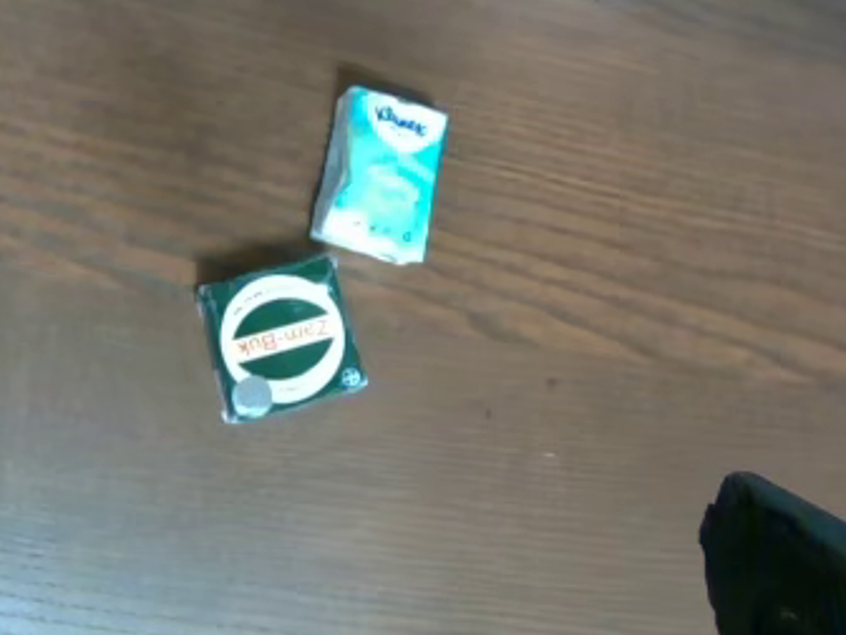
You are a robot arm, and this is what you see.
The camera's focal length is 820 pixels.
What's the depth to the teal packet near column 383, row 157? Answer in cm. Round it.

38 centimeters.

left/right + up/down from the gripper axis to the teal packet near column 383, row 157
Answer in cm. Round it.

Right by 4 centimeters and down by 6 centimeters.

